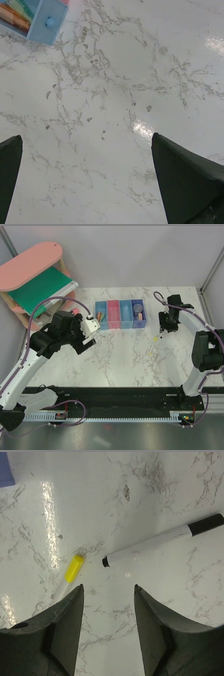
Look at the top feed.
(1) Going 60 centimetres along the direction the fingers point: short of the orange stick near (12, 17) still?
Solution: no
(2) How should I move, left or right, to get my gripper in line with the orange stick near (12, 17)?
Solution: left
